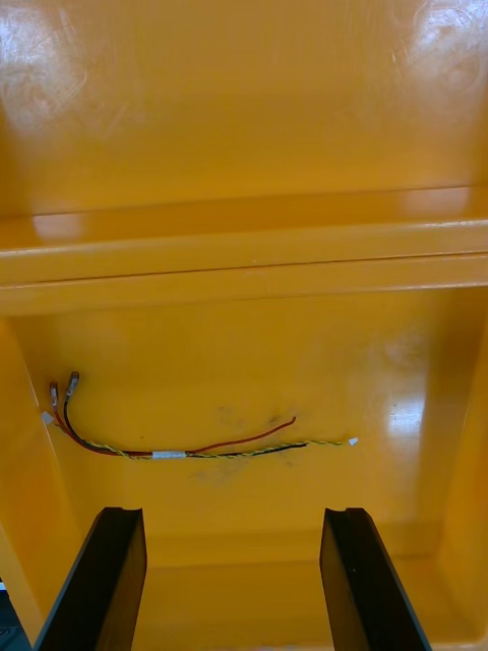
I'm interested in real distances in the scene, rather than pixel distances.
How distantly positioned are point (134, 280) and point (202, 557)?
277 millimetres

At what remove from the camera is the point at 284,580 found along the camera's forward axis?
1.097 ft

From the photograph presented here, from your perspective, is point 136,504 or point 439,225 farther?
point 136,504

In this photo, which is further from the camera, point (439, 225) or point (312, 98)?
point (312, 98)

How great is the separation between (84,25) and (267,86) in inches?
3.55

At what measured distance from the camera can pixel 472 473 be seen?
28.7cm

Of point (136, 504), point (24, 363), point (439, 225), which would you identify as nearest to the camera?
point (439, 225)

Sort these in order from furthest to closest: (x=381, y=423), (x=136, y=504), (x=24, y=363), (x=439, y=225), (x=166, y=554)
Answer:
(x=166, y=554) → (x=136, y=504) → (x=381, y=423) → (x=24, y=363) → (x=439, y=225)

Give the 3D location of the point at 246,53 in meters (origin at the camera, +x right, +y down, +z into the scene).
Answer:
(0.005, -0.131, 0.191)

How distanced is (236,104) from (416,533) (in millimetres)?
351

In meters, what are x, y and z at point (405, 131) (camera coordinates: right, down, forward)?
(0.089, -0.101, 0.207)

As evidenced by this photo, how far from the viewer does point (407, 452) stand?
0.297m

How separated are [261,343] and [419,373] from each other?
0.360 ft

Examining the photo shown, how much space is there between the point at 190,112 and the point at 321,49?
0.070 meters

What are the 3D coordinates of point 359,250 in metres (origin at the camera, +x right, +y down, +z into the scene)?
(0.052, -0.031, 0.168)

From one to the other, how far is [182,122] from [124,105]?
30 mm

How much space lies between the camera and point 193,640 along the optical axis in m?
0.297

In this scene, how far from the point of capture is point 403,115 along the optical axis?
204mm

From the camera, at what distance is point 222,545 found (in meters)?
0.335

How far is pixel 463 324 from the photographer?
25.5 cm

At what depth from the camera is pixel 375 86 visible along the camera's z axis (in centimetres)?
19.9

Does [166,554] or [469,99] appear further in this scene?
[166,554]

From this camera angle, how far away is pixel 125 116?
0.202m
